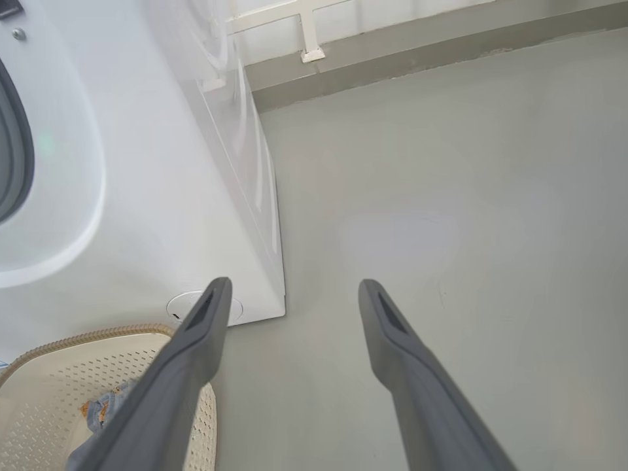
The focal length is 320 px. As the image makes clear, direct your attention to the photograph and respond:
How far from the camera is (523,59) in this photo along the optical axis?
884mm

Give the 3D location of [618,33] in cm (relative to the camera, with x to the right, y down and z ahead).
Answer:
(82.4, -54.8, 89.4)

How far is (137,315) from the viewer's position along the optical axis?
16.85 inches

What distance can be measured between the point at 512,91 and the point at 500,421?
0.74 meters

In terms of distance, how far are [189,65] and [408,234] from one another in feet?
1.40

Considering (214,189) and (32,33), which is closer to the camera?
(32,33)

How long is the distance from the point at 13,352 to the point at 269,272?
0.44 meters

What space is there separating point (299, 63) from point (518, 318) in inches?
33.50

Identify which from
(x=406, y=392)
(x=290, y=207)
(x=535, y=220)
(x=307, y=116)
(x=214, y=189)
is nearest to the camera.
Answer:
(x=406, y=392)

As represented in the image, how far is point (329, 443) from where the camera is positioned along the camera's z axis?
378 mm

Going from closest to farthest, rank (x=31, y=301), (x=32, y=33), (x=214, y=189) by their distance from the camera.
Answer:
(x=32, y=33) → (x=214, y=189) → (x=31, y=301)

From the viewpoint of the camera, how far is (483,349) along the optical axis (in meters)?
0.42

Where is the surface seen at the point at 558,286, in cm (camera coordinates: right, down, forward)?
(32.9, 6.9, 46.0)

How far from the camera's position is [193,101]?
0.831 ft

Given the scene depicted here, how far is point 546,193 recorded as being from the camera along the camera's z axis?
22.39 inches

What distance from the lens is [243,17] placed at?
84.4 cm

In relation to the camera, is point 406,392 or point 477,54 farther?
point 477,54

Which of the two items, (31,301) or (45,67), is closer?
(45,67)

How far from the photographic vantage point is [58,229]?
321mm

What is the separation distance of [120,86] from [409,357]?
9.94 inches

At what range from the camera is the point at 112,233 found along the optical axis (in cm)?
31.4

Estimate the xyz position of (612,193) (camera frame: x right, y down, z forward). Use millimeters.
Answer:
(478, -67, 545)

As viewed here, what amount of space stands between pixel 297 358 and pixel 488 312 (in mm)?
264
